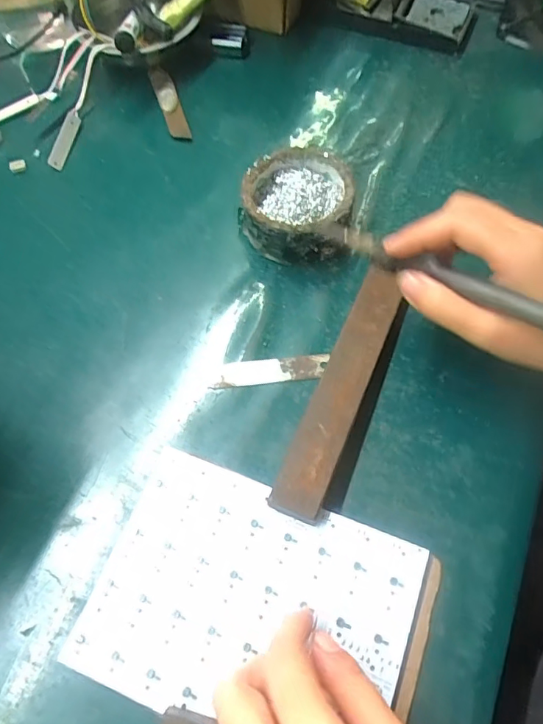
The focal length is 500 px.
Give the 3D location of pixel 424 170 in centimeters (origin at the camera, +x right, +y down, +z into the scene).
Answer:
(13.2, -16.5, 43.2)

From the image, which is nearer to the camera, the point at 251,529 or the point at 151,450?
the point at 251,529

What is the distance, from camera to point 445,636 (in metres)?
0.277

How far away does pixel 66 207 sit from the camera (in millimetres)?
420

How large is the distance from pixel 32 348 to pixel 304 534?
0.232 meters

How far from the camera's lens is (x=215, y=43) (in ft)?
1.618

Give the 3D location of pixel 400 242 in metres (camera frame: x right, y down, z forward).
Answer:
(0.075, -0.070, 0.293)

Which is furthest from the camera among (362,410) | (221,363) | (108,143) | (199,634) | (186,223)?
(108,143)

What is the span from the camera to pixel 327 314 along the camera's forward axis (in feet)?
1.221

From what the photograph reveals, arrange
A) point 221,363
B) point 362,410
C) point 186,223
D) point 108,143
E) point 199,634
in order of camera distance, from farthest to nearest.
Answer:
point 108,143 > point 186,223 > point 221,363 > point 362,410 > point 199,634

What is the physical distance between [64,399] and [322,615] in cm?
21.7

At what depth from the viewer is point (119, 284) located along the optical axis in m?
0.387

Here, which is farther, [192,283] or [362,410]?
[192,283]

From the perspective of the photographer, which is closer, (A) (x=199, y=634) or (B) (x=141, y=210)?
(A) (x=199, y=634)

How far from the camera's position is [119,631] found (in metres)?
0.273

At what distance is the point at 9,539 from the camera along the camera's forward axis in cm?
30.9

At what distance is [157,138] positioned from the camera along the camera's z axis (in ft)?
1.506

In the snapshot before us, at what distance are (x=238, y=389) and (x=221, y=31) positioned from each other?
374 millimetres

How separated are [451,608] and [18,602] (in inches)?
9.80

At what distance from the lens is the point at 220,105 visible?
0.469 meters

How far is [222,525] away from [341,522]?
7.1cm

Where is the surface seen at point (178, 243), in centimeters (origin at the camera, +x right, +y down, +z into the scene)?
(-7.5, -9.6, 40.6)
